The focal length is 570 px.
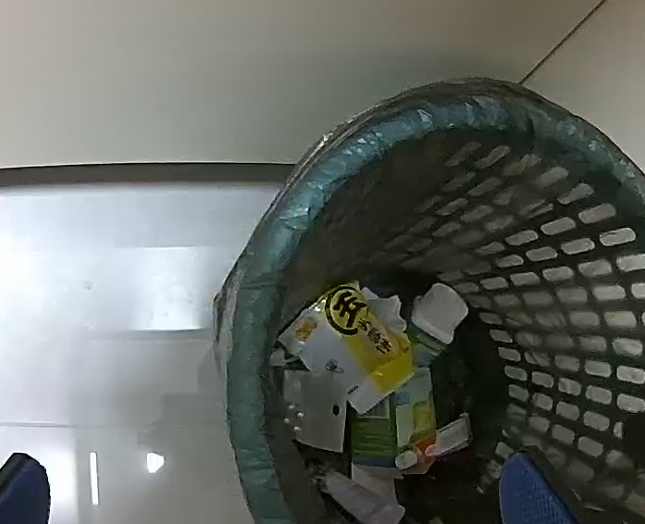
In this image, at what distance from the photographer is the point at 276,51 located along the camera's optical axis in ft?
0.867

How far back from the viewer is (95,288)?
0.452 meters

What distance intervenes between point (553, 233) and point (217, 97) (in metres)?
0.221

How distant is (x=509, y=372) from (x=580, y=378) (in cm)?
8.4

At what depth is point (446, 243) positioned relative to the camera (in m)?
0.405

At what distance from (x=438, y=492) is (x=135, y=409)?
25.5cm

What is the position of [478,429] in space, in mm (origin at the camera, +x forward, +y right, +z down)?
(456, 134, 139)

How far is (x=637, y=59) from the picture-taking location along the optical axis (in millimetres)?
264

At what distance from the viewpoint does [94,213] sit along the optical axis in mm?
466

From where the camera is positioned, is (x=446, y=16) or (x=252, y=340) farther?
(x=446, y=16)

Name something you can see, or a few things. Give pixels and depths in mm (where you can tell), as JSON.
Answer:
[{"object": "teal mesh waste basket", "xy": [583, 291]}, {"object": "yellow packet", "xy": [361, 337], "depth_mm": 444}]

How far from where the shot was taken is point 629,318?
32.4 centimetres

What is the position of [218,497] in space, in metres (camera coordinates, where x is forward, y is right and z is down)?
(0.435, -0.083, 0.193)

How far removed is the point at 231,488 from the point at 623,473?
0.303 m

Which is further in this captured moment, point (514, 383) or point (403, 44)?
point (514, 383)

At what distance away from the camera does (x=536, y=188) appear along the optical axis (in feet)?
1.049

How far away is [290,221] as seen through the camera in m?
0.230

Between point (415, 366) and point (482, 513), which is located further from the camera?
point (415, 366)
